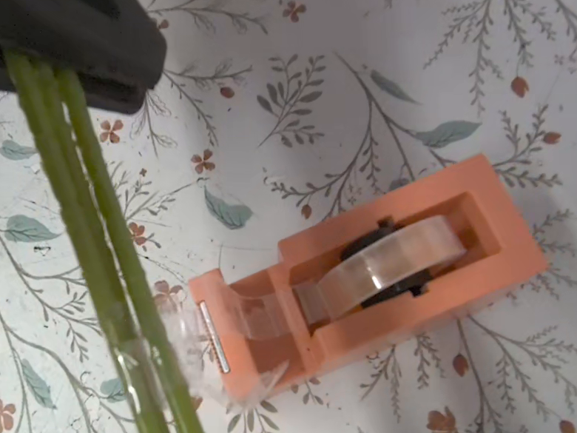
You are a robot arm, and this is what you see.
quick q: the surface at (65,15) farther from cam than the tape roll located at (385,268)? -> No
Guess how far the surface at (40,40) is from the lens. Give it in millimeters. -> 92 millimeters
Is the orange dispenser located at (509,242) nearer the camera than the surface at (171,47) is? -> Yes
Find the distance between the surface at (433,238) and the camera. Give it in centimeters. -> 17.1 centimeters
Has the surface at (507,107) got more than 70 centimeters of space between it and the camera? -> No
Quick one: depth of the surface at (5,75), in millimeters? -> 98 millimeters
